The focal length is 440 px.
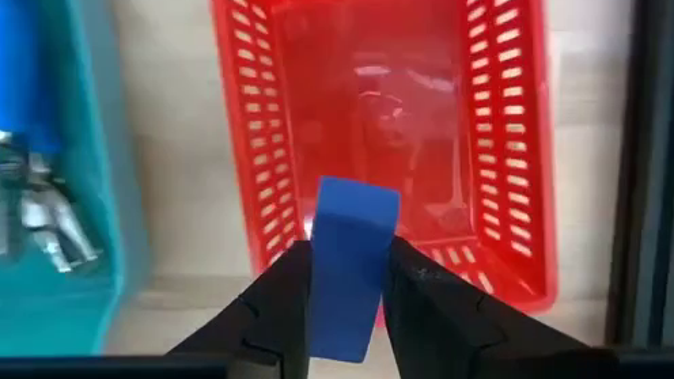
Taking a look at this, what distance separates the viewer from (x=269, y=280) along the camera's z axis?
82 millimetres

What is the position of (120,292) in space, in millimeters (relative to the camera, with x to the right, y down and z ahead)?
(-88, 42, 175)

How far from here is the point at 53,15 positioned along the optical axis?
0.681 feet

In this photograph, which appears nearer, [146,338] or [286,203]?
[286,203]

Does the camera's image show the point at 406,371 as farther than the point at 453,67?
No

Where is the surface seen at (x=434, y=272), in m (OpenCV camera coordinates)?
(0.019, 0.016, 0.088)

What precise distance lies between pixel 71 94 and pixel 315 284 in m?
0.182

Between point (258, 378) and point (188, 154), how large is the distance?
197 mm

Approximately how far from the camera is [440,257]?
0.721ft

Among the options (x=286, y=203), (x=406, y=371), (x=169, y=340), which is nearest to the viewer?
(x=406, y=371)

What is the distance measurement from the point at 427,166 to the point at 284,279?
5.92 inches

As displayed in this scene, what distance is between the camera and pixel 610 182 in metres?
0.224

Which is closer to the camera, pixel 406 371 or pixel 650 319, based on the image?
pixel 406 371

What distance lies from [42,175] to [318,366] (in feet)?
0.556

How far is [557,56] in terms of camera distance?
0.702 ft

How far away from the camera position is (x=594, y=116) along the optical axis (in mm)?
219

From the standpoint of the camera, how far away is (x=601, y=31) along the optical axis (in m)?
0.212

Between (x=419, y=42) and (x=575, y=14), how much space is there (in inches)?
2.88

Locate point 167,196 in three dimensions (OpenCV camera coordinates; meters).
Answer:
(-0.088, 0.004, 0.227)

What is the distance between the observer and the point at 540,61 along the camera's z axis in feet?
0.531

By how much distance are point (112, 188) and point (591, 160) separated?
220 millimetres

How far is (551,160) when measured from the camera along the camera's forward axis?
167 millimetres

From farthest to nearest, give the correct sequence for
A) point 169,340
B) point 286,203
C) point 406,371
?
point 169,340 → point 286,203 → point 406,371
